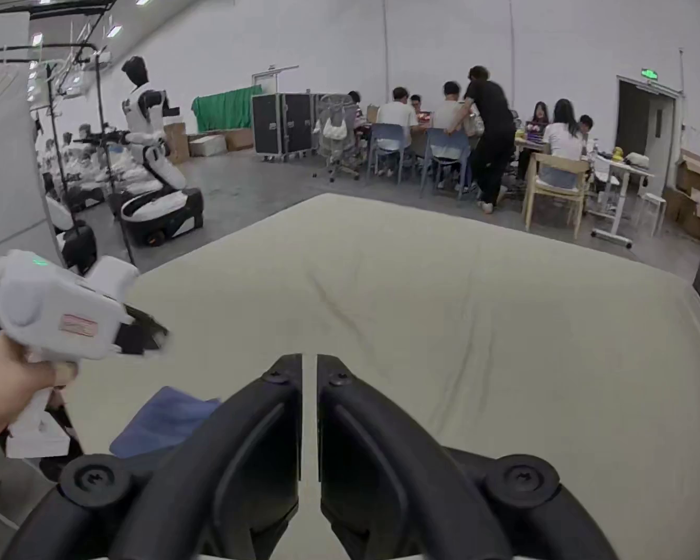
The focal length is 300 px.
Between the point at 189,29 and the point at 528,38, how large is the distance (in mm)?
10018

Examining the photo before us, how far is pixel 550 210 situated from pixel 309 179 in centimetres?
318.7

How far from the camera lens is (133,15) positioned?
4961 millimetres

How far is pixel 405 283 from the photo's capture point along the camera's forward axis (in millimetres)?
836

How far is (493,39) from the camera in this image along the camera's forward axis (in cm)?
378.7

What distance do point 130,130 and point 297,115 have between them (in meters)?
3.835

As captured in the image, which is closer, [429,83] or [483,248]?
[483,248]

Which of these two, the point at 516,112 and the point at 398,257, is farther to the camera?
the point at 516,112

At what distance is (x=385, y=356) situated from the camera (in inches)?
23.90

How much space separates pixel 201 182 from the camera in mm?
4011

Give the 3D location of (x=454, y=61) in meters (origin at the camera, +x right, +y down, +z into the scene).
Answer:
(2.124, -3.937, 4.355)

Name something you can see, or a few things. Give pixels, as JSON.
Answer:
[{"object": "shirt", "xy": [167, 420]}]

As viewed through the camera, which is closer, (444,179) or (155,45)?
(444,179)

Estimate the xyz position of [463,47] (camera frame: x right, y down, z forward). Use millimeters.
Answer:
(2284, -4112, 4124)

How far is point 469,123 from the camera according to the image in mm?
2623

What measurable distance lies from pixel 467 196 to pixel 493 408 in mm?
3287

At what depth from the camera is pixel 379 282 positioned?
0.843 metres

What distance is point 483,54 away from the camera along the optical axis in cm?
404.1
